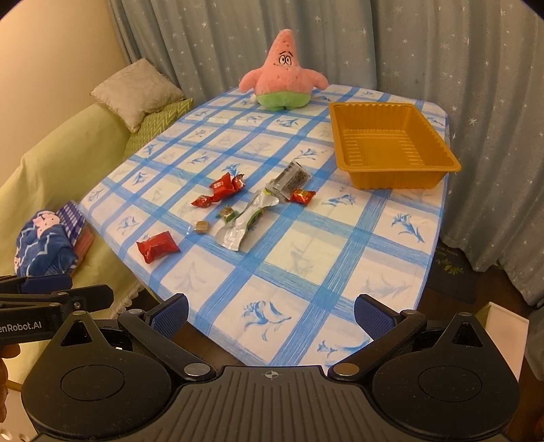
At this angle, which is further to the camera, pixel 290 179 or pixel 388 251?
pixel 290 179

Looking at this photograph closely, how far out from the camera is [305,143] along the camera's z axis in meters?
0.551

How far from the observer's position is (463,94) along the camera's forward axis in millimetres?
571

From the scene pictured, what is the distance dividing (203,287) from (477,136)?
1026 mm

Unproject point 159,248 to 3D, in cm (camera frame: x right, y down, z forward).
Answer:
(-17.8, 2.0, 37.9)

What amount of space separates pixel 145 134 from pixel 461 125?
1435mm

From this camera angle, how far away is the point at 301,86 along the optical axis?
0.616 metres

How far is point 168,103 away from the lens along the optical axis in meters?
1.289

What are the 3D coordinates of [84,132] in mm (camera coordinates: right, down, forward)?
(-1060, -586, 1069)

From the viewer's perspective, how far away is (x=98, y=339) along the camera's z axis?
0.196 feet

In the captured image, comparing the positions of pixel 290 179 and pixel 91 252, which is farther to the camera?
pixel 91 252

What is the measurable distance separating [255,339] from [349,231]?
203 mm

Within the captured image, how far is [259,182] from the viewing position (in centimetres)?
48.0

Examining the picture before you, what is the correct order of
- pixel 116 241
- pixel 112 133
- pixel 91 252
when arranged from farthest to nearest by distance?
pixel 112 133
pixel 91 252
pixel 116 241

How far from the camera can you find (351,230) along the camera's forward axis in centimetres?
36.7

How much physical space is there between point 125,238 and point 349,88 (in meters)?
0.841

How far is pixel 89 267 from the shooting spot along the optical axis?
91.7 cm
